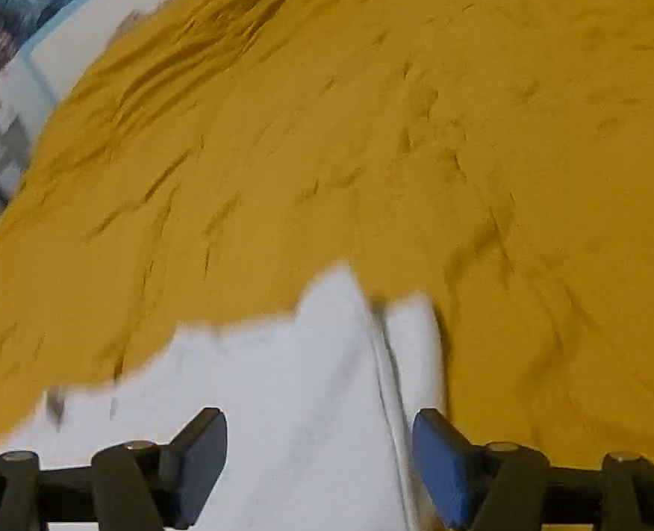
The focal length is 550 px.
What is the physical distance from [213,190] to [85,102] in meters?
0.844

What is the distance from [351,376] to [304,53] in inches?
30.11

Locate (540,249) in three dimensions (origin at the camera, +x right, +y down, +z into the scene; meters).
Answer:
(0.116, -0.009, 0.286)

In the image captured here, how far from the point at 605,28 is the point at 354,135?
0.895ft

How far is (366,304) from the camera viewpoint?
320mm

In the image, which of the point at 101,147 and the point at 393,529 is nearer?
the point at 393,529

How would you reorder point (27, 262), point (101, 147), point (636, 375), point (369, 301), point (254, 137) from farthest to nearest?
1. point (101, 147)
2. point (27, 262)
3. point (254, 137)
4. point (369, 301)
5. point (636, 375)

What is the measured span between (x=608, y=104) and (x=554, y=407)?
0.247 metres

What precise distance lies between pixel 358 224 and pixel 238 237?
0.143 metres

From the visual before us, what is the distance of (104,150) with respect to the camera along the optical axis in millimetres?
1170

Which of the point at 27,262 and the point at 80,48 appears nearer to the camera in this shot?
the point at 27,262

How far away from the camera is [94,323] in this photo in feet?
1.819

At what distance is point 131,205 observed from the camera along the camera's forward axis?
838mm

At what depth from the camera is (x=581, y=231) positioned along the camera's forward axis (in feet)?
0.918

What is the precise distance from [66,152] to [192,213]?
777 millimetres

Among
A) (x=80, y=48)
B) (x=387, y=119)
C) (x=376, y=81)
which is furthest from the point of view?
(x=80, y=48)

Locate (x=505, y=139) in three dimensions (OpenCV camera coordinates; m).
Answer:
(0.131, -0.094, 0.390)

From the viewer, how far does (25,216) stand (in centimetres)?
113.5

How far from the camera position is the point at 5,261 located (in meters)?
1.002

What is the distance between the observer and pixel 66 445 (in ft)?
1.287

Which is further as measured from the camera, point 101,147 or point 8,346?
point 101,147

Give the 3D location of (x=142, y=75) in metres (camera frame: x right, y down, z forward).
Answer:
(-0.428, -0.448, 1.199)

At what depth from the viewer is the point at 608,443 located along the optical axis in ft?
0.621
